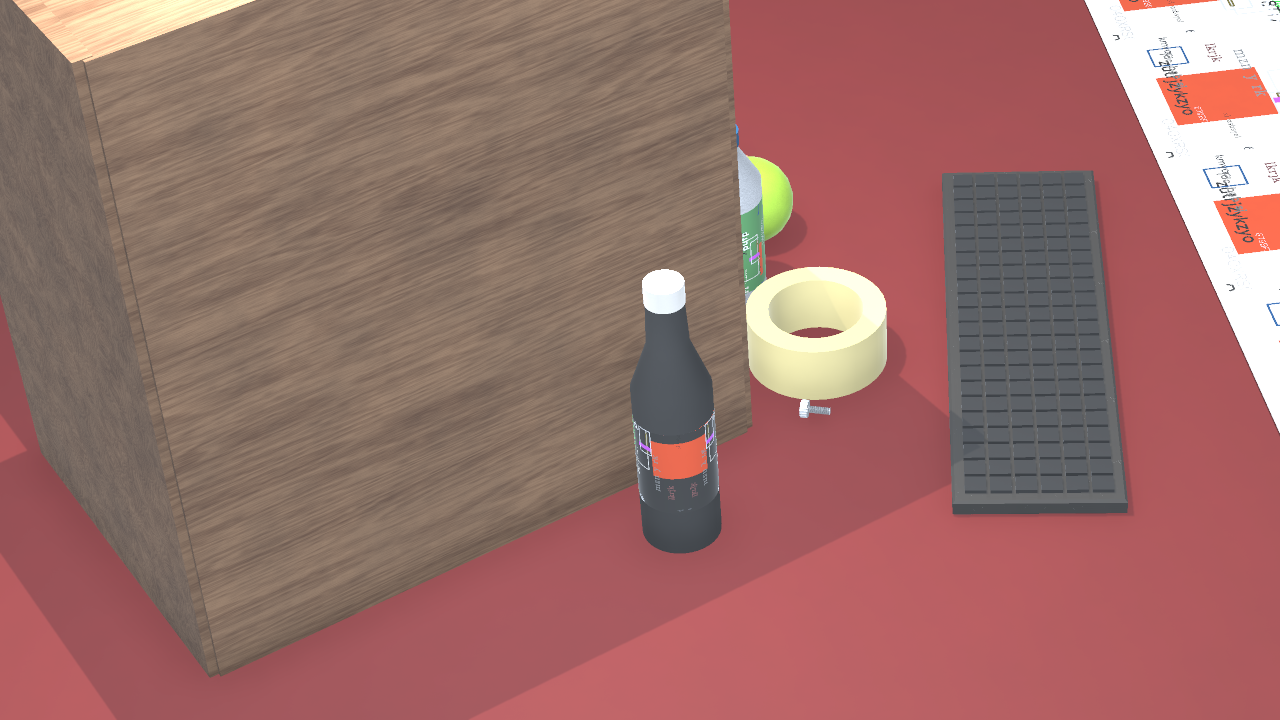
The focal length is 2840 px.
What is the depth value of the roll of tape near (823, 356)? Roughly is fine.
About 7 feet

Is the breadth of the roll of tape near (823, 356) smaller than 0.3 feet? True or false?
False

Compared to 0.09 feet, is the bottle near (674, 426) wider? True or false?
True

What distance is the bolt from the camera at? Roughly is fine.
About 7 feet

